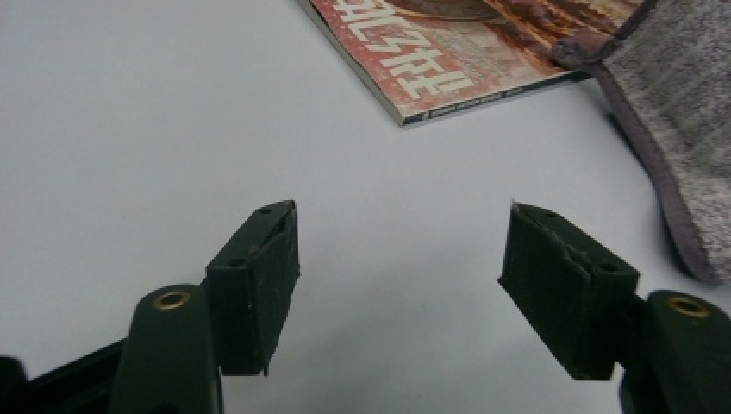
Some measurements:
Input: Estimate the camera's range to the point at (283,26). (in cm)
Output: The point at (283,26) sits about 24.6 centimetres away.
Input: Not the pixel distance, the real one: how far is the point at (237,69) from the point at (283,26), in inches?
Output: About 2.2 inches, straight-line.
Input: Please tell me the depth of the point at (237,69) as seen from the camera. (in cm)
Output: Roughly 21.2 centimetres from the viewpoint.
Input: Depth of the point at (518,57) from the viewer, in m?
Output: About 0.229 metres from the camera.
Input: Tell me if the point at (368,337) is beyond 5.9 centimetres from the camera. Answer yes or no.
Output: yes
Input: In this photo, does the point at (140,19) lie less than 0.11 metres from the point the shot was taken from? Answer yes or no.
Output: no
